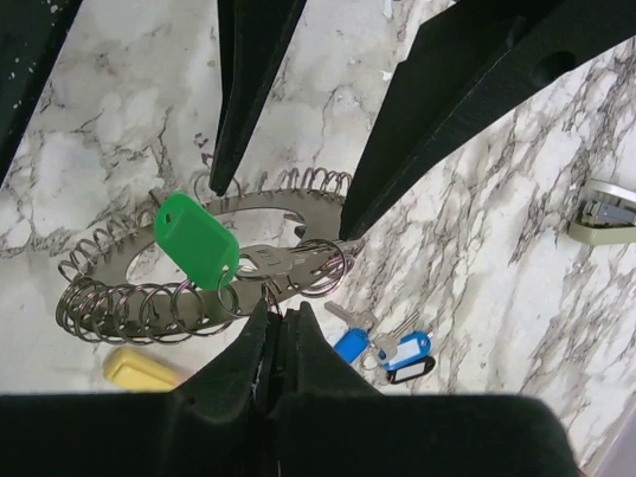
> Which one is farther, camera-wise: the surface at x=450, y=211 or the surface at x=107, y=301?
The surface at x=450, y=211.
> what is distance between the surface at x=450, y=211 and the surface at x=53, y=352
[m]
Approx. 0.300 m.
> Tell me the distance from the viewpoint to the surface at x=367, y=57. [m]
Approx. 0.308 m.
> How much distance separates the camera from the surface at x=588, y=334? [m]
Approx. 0.504 m.
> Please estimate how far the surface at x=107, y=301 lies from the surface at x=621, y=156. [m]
Approx. 0.463 m.
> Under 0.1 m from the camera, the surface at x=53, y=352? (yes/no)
No.
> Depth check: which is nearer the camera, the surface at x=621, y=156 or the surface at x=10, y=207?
The surface at x=10, y=207.
